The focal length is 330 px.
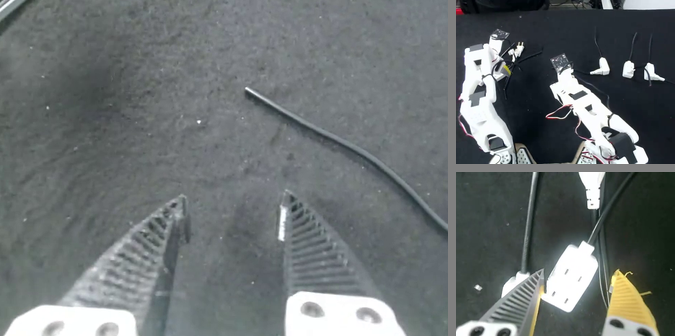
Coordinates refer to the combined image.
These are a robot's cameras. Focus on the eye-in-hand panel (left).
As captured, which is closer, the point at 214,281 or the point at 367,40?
the point at 214,281

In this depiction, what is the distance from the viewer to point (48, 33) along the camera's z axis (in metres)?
0.174

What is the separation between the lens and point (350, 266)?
0.305 feet

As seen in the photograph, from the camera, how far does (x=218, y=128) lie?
16.2cm

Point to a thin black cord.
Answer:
(354, 149)

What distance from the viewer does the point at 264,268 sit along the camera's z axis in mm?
149

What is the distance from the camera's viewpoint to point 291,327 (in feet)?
0.240

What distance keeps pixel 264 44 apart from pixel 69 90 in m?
0.103

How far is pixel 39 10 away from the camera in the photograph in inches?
6.96

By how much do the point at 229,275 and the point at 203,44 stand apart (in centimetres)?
11.6

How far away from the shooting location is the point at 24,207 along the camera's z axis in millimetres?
156

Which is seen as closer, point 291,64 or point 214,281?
point 214,281

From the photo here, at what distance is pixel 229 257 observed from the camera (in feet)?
0.492

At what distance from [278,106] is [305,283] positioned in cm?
9.5

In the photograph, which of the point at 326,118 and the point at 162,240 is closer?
the point at 162,240

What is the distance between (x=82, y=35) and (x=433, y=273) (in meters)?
0.207

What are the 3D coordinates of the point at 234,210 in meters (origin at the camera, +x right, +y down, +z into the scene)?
(0.005, 0.020, 0.154)

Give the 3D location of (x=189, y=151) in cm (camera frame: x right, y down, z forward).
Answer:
(-1.7, -0.8, 16.0)
